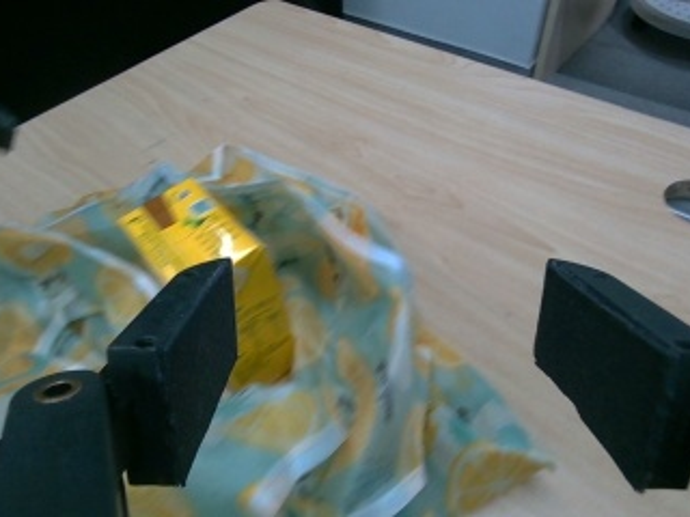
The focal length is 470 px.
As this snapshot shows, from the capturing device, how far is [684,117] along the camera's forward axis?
1.32m

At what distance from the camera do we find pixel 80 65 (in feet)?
2.49

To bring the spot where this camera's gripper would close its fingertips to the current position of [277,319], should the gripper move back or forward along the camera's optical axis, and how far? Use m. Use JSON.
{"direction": "forward", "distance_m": 0.121}

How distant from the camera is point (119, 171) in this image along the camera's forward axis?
1.349 feet

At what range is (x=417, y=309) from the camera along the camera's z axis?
29.6 centimetres

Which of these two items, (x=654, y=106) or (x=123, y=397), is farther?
(x=654, y=106)

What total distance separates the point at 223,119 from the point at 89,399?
424 mm

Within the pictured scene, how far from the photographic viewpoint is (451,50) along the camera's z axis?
159.6cm

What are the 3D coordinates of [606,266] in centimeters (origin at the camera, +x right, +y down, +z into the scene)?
(17.1, 0.5, 30.5)

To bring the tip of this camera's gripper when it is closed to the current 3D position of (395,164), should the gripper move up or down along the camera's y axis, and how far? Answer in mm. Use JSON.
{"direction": "up", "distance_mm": 83}

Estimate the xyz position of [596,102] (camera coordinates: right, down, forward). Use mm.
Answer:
(226, -141, 418)

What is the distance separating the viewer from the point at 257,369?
0.25 m

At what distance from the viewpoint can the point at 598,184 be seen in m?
0.35

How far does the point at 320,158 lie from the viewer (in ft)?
1.31

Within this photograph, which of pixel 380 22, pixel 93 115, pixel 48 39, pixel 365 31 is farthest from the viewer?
pixel 380 22

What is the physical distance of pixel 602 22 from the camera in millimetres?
1676

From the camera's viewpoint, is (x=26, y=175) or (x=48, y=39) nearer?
(x=26, y=175)

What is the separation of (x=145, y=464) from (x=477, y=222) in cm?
30.2

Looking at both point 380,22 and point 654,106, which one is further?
point 380,22

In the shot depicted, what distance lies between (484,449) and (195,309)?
0.560 ft

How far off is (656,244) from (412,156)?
0.617ft

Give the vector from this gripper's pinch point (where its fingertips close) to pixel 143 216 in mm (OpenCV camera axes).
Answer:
(-100, -25, 100)

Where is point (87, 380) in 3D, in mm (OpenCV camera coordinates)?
(-36, 17, 65)

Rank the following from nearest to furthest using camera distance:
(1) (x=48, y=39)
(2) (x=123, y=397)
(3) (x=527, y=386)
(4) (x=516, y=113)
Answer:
1. (2) (x=123, y=397)
2. (3) (x=527, y=386)
3. (4) (x=516, y=113)
4. (1) (x=48, y=39)

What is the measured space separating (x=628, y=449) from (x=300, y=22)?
0.60 m

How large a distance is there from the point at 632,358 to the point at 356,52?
0.50 meters

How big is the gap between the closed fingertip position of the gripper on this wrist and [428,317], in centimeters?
18.6
